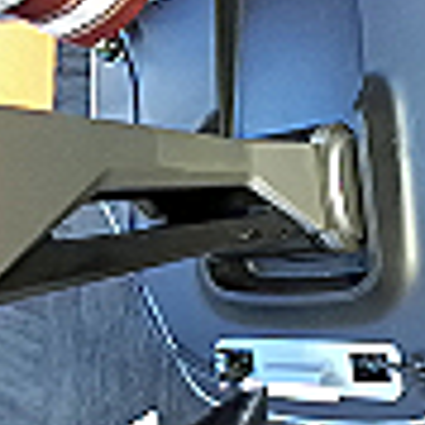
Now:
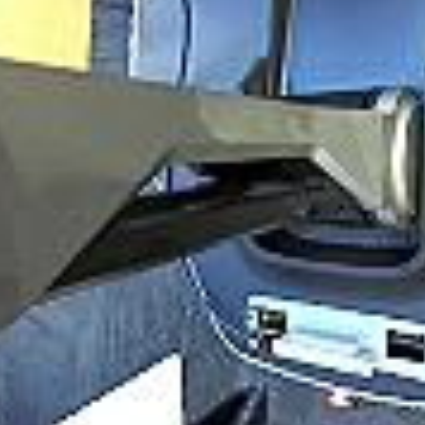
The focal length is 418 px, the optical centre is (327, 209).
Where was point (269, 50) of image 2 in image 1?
[218, 104]
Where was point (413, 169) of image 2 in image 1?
[352, 195]
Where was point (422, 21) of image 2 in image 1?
[351, 68]
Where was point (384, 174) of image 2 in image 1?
[323, 199]
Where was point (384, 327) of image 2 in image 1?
[346, 351]
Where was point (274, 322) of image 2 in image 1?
[243, 362]
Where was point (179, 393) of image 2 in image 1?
out of view
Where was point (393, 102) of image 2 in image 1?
[326, 136]
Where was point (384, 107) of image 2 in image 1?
[317, 140]
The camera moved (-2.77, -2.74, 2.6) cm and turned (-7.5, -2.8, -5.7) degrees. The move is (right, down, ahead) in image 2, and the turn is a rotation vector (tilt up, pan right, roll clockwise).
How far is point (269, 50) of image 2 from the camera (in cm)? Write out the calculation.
In image 1: (218, 104)
Lens distortion: small
Without the rotation = (218, 104) rotated by (7.5, 2.8, 5.7) degrees = (249, 35)
Shift in x = 249 - 269 = -20 px
Pixels from centre = 249 - 327 = -78 px
Depth = (focal length * move right - pixels from centre * move ahead) / shift = (418 * (-2.77) - (-78) * 2.6) / (-20) = (-1157.86 - (-202.8)) / (-20) = -955.06 / (-20) = 47.8 cm
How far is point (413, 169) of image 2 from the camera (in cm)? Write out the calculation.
In image 1: (352, 195)
Lens distortion: small
Without the rotation = (352, 195) rotated by (7.5, 2.8, 5.7) degrees = (377, 143)
Shift in x = 377 - 413 = -36 px
Pixels from centre = 377 - 327 = 50 px
Depth = (focal length * move right - pixels from centre * move ahead) / shift = (418 * (-2.77) - 50 * 2.6) / (-36) = (-1157.86 - 130) / (-36) = -1287.86 / (-36) = 35.8 cm
